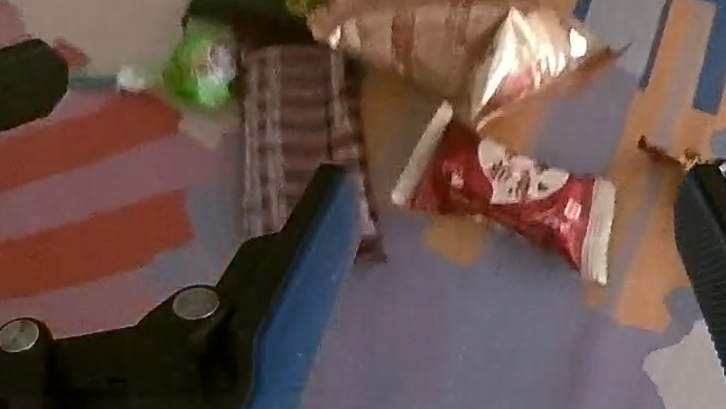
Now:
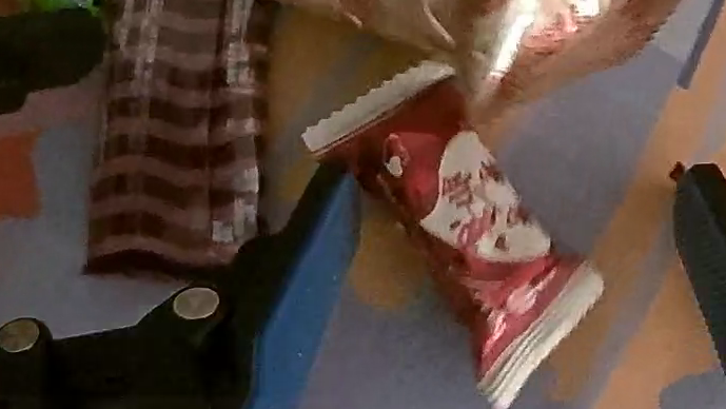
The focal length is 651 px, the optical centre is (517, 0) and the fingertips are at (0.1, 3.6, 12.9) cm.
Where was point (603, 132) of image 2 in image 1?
[591, 126]
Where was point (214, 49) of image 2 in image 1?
[323, 106]
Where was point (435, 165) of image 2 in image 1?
[479, 168]
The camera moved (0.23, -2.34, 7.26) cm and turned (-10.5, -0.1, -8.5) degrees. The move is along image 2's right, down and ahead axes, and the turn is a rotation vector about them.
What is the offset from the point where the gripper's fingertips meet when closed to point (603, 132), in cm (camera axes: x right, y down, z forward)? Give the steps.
In image 1: (591, 126)
Lens distortion: small
Without the rotation = (591, 126) rotated by (10.5, 0.1, 8.5) degrees = (580, 15)
Shift in y = 15 - 132 = -117 px
Pixels from centre = 15 - 0 = 15 px
Depth = (focal length × move down - pixels from centre × move ahead) / shift = (651 × (-2.34) - 15 × 7.26) / (-117) = (-1523.34 - 108.9) / (-117) = -1632.24 / (-117) = 14.0 cm
Right of the camera = (x - centre x) × depth / focal length = (603 - 517) × 14.0 / 651 = 1.8 cm
Down from the camera = (y - centre y) × depth / focal length = (132 - 0) × 14.0 / 651 = 2.8 cm
Offset = (right, down, depth) - fingertips = (1.8, 2.8, 14.0) - (0.1, 3.6, 12.9) = (1.7, -0.8, 1.1) cm
Between the fingers? maybe
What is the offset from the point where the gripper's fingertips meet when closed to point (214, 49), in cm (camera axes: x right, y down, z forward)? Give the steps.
In image 1: (323, 106)
Lens distortion: too large to triangulate
Estimated depth ≈ 13.1 cm
Right of the camera ≈ -6.6 cm
Down from the camera ≈ 1.1 cm
Offset = (right, down, depth) - fingertips = (-6.6, 1.1, 13.1) - (0.1, 3.6, 12.9) = (-6.7, -2.5, 0.2) cm
Between the fingers? no
